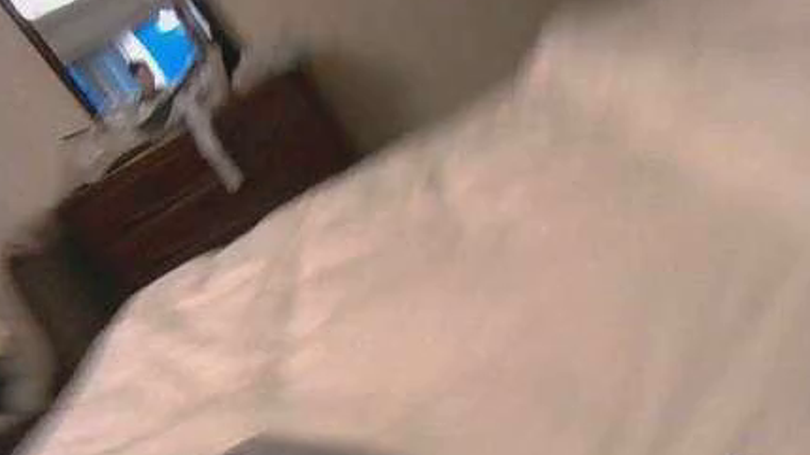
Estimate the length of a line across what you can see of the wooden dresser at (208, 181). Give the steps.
Real size ≈ 119.7 cm
Edge pixels: (81, 253), (331, 113)
Size in pixels = √((331 - 81)² + (253 - 113)²) = 287 px
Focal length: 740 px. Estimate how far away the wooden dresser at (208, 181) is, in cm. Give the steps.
Depth = focal length × real size / size in pixels = 740 × 119.7 / 287 = 308.6 cm
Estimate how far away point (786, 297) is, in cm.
51.1
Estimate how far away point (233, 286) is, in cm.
138.7
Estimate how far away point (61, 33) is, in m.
3.16
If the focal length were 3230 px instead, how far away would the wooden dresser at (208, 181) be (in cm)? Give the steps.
Depth = focal length × real size / size in pixels = 3230 × 119.7 / 287 = 1347.1 cm
